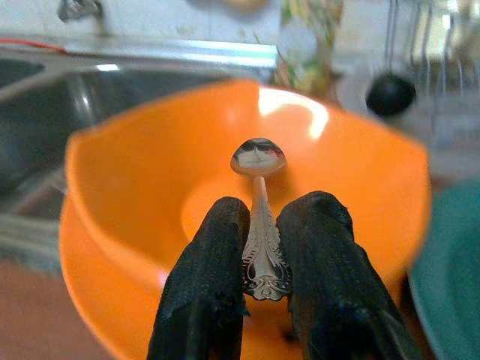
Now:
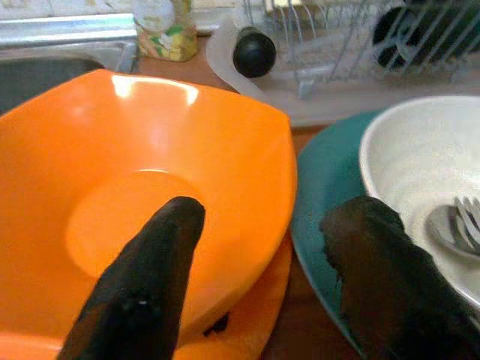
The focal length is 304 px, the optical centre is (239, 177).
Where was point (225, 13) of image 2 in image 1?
[361, 59]
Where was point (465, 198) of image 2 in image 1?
out of view
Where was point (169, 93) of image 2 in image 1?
[303, 110]
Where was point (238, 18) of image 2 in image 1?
[376, 64]
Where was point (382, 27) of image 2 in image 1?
out of view
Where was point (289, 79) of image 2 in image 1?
[424, 126]
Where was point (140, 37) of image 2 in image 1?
[278, 67]
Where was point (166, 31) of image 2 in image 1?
[303, 64]
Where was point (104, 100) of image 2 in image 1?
[244, 105]
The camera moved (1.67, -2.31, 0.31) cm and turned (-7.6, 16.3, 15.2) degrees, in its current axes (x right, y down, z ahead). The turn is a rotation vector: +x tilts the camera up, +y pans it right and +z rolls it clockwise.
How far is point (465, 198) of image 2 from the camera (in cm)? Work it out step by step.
Same point in image 1: out of view, so can't triangulate
Depth by eye: about 19.8 cm
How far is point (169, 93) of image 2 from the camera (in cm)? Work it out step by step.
Same point in image 1: (303, 110)
Lens distortion: small
Without the rotation = (303, 110) rotated by (7.6, -16.3, -15.2) degrees = (191, 64)
Disparity in y = 64 - 93 = -29 px
Pixels from centre = 64 - 177 = -113 px
Depth = (focal length * move down - pixels from centre * move ahead) / disparity = (304 * (-2.31) - (-113) * 0.31) / (-29) = (-702.24 - (-35.03)) / (-29) = -667.21 / (-29) = 23.0 cm
